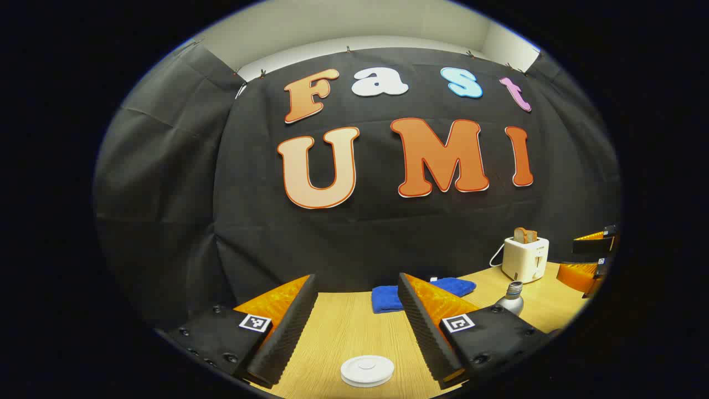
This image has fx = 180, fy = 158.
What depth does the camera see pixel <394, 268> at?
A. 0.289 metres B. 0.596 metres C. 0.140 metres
B
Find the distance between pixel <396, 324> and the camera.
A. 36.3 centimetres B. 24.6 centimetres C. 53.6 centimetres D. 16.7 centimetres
A
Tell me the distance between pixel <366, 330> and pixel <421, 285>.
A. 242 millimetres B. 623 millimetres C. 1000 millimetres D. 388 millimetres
D
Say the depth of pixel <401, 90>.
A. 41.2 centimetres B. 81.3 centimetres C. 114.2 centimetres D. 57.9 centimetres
D
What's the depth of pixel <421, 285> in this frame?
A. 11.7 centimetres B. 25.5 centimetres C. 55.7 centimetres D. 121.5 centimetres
A
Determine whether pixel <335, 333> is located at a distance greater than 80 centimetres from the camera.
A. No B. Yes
A
